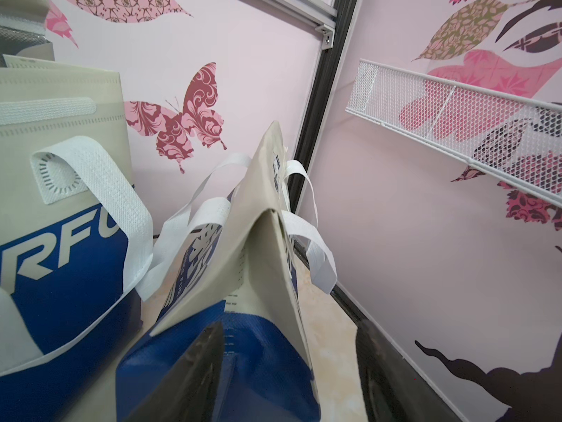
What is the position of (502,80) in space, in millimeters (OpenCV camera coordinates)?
(276, -152, 280)

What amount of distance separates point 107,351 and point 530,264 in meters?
0.474

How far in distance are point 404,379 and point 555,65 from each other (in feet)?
1.236

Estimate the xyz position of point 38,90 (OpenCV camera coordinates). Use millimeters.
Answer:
(-131, -61, 129)

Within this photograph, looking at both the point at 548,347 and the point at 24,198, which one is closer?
the point at 24,198

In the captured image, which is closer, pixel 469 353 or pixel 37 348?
pixel 37 348

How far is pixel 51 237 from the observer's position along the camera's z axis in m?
0.153

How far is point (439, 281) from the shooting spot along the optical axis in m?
0.366

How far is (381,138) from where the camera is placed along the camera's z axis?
0.420 m

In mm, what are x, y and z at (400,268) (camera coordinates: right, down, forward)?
(212, 95, 415)

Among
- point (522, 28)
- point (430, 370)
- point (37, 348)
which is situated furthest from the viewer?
point (430, 370)

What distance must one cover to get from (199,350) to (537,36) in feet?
1.404

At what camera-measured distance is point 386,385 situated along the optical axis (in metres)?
0.066

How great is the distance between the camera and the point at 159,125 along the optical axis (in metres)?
0.394

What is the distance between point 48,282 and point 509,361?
49.3 cm

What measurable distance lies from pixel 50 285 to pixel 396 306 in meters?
0.463

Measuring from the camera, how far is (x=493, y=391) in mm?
323

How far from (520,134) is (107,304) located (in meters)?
0.467

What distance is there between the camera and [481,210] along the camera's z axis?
1.027 ft

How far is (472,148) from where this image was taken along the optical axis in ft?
1.018

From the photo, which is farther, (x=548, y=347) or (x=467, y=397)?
(x=467, y=397)

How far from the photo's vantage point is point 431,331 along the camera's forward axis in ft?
1.256

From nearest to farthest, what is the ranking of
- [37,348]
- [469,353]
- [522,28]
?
1. [37,348]
2. [522,28]
3. [469,353]
